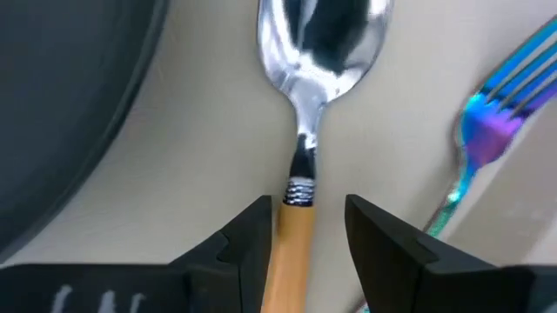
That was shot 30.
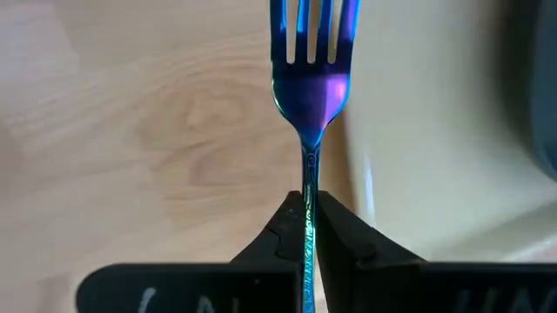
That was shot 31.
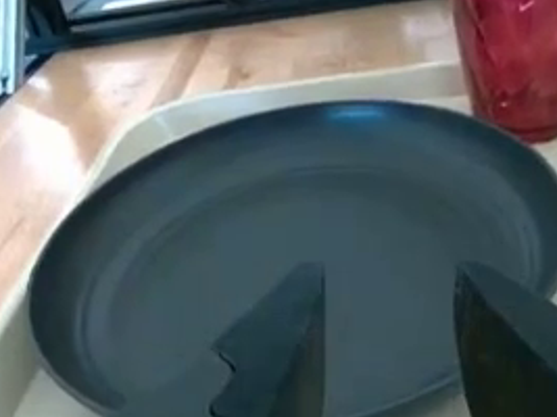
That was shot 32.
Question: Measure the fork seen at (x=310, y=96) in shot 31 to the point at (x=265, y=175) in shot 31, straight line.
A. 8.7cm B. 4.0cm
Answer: A.

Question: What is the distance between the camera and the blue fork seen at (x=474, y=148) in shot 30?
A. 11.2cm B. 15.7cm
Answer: A.

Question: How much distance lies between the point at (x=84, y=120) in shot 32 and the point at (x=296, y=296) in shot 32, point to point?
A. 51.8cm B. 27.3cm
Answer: A.

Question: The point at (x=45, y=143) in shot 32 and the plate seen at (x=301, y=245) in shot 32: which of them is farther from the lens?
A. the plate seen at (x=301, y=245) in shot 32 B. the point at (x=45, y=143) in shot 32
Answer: B.

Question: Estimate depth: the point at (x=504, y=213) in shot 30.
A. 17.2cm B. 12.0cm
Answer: B.

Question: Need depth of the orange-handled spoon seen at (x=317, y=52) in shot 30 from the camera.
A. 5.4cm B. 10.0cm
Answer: B.

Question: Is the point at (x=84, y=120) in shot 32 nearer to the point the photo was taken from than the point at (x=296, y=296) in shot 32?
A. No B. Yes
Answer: A.

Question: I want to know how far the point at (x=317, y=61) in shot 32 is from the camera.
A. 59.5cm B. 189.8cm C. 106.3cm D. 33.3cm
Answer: A.

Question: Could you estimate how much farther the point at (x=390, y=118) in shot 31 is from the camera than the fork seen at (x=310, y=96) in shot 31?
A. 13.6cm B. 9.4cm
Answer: B.

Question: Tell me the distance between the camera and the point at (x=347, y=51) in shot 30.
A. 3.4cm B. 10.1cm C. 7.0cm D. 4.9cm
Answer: B.

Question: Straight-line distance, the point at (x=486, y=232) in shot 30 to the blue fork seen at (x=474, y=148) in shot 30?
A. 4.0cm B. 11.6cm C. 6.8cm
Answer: A.

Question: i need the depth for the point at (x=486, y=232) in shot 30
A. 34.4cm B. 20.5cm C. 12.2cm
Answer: C.

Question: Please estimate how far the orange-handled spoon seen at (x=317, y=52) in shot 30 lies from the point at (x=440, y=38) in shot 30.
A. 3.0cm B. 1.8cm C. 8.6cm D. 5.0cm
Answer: D.

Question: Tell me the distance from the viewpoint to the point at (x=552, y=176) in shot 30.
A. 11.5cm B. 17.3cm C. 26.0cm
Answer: A.

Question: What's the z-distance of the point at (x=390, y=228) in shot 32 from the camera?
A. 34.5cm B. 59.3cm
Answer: A.

